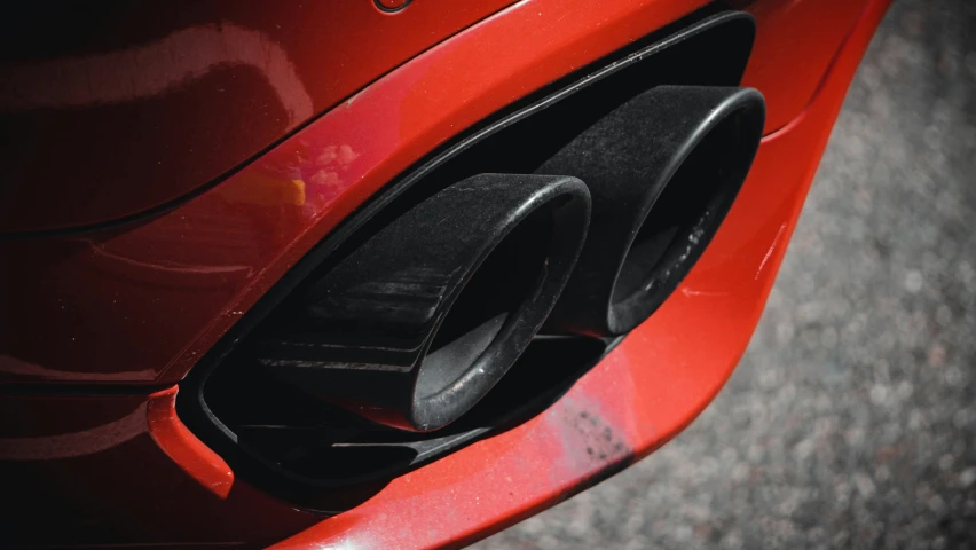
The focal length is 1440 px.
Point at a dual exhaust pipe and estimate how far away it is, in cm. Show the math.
Pixel: (521, 261)
Endpoints: (294, 385), (762, 124)
Size in pixels = √((762 − 294)² + (385 − 124)²) = 536 px
Actual size ≈ 19.0 cm
Depth = focal length × actual size ÷ size in pixels = 1440 × 19.0 ÷ 536 = 51.0 cm
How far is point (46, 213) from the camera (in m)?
0.42
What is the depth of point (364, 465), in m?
0.54
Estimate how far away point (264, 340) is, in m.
0.47
